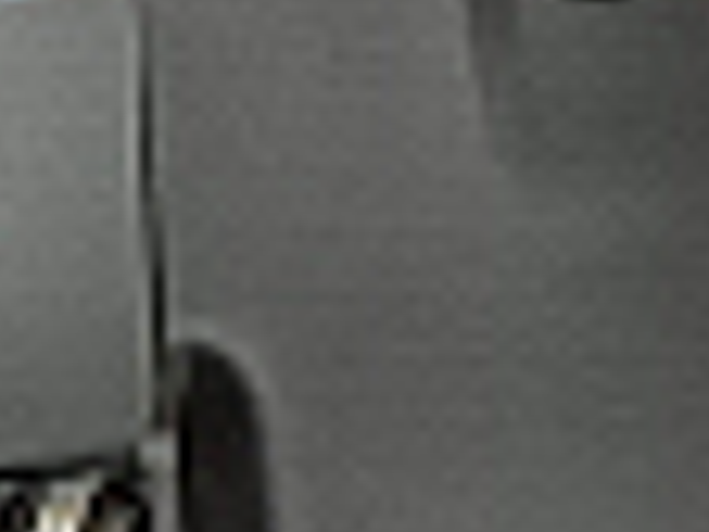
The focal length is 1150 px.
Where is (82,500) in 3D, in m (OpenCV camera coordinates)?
(-0.083, 0.072, 0.343)

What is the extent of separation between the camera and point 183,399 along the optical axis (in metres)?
0.423

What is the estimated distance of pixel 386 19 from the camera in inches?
18.05

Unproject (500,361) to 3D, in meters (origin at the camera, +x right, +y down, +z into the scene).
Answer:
(0.049, 0.034, 0.421)

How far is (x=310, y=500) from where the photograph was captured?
0.409 m

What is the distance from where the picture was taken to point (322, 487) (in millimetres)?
411

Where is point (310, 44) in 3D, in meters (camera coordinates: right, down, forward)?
(-0.019, -0.086, 0.460)

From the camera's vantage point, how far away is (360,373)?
422 millimetres

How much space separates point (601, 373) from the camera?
418mm

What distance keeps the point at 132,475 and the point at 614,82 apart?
0.754 feet

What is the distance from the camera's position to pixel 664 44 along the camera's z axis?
442 millimetres

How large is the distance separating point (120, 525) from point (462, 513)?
124mm

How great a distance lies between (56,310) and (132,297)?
0.034 meters

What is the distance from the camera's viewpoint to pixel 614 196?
0.432 meters

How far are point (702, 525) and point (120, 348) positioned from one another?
0.226 metres

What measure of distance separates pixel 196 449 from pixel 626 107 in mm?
194

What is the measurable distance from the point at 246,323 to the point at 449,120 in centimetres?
10.5

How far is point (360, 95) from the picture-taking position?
452 mm
